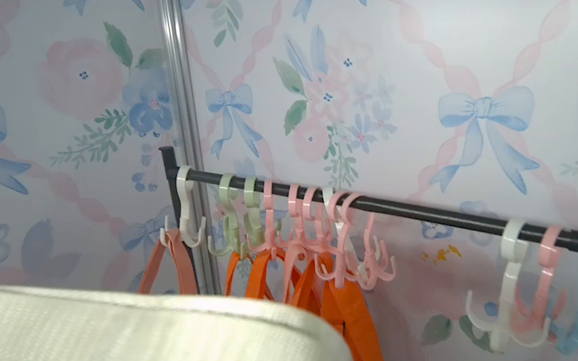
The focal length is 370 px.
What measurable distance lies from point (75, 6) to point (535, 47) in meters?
0.781

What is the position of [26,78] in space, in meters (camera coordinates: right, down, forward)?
(-0.424, -0.159, 0.708)

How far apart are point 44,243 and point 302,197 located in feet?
1.765

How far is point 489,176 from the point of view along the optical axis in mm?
540

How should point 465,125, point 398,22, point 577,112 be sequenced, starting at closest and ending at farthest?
point 577,112 < point 465,125 < point 398,22

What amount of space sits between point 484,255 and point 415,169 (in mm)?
181

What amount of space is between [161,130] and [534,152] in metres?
0.774

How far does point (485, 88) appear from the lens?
1.694ft

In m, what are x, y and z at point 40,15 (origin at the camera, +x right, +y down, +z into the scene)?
(-0.405, -0.260, 0.709)

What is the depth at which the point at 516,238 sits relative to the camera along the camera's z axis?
1.053 feet

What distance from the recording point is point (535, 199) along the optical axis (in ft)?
1.646

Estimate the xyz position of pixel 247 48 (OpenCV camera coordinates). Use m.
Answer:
(-0.080, -0.258, 0.802)

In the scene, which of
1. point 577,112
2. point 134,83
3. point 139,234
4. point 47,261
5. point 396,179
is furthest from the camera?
point 139,234

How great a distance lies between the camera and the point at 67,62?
0.750m

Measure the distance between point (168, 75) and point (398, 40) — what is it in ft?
1.803

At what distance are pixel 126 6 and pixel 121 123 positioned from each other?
0.721 feet

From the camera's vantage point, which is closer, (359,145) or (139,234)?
(359,145)

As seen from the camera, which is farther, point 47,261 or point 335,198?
point 47,261

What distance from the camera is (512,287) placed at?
0.339m

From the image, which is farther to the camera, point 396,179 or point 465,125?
point 396,179

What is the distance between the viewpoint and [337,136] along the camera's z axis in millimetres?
714

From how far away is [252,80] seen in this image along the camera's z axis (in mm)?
817

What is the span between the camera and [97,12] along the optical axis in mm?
776
